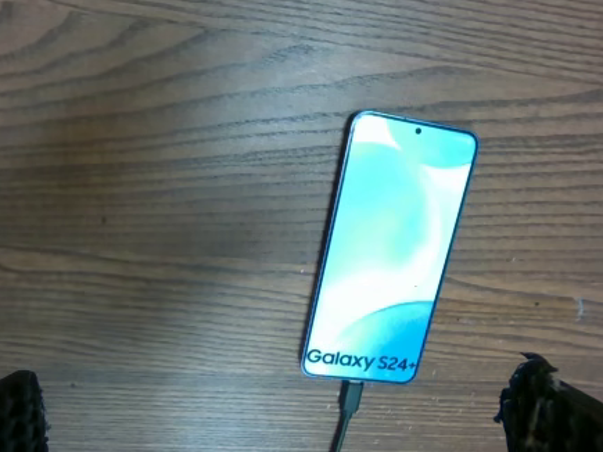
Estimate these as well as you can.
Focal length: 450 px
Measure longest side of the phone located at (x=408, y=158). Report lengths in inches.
Probably 6.2 in.

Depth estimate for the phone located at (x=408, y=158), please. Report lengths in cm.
Roughly 24.7 cm from the viewpoint.

